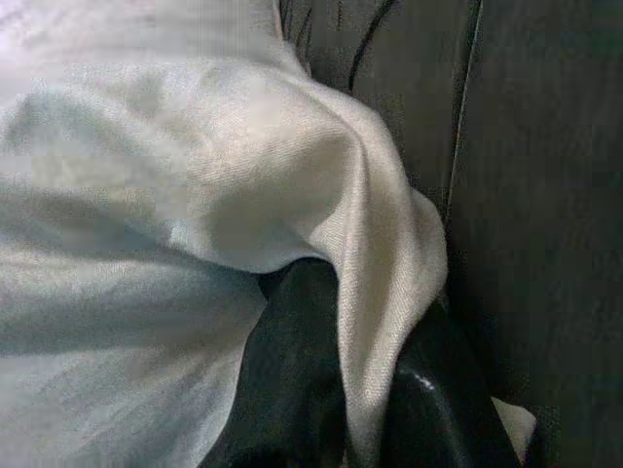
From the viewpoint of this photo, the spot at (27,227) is 78 mm away.
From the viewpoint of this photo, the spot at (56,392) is 80 mm away.
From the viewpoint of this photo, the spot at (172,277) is 79 mm away.
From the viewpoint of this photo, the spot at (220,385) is 84 mm away.
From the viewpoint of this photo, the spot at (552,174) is 83 mm away.
